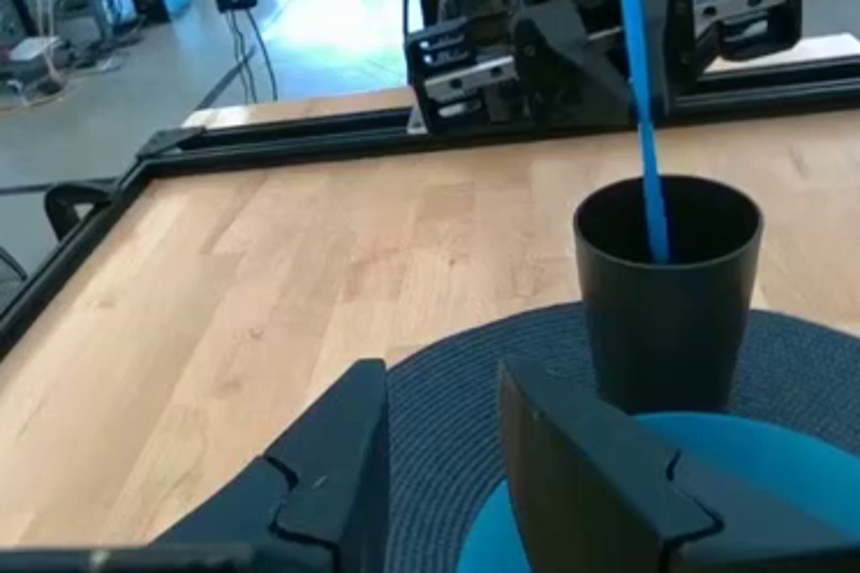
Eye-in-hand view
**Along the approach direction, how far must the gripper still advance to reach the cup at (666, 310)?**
7 inches

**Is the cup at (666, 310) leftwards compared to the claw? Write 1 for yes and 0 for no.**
0

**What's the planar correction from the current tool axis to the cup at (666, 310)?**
right: 4 inches, down: 3 inches

